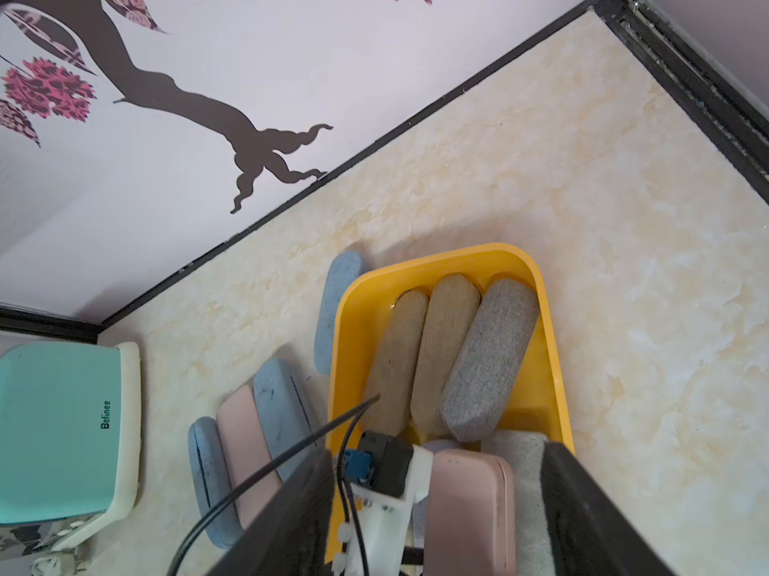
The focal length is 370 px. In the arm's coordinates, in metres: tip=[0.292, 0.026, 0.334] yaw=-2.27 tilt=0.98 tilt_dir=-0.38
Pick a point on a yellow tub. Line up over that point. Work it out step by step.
Yellow tub: at (535, 411)
Going straight down, the gripper lands at: (581, 455)
Offset right in the image ≈ -0.039 m
Offset up in the image ≈ 0.039 m
Image right, in the arm's axes = (cos(yaw), sin(yaw)) = (cos(-2.27), sin(-2.27)) = (-0.644, -0.765)
Image up, in the arm's axes = (-sin(yaw), cos(yaw)) = (0.765, -0.644)
Move = offset right × image right + offset up × image up = -0.039 × (-0.644, -0.765) + 0.039 × (0.765, -0.644) = (0.055, 0.005) m
Target = tip + move = (0.292, 0.026) + (0.055, 0.005) = (0.347, 0.031) m
Distance to move = √(0.055² + 0.005²) = 0.055 m
Already lined up (within 0.02 m)? 0.055 ≥ 0.02, so no
